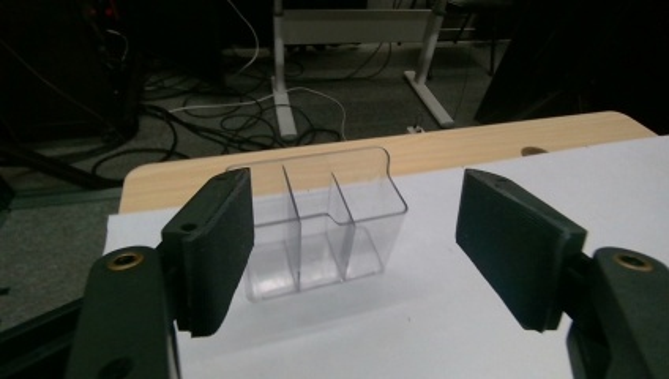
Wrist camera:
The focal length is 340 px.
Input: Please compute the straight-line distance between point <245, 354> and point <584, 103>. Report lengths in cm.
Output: 144.5 cm
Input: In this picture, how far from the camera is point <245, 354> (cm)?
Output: 25.8 cm
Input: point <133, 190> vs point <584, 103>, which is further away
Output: point <584, 103>
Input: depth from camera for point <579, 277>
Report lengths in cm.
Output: 7.0 cm
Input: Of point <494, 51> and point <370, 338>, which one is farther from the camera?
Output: point <494, 51>
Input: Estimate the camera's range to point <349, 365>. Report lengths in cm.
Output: 25.9 cm
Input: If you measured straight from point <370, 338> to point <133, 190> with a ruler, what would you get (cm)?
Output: 30.3 cm
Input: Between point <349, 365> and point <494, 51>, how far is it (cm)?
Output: 238.1 cm
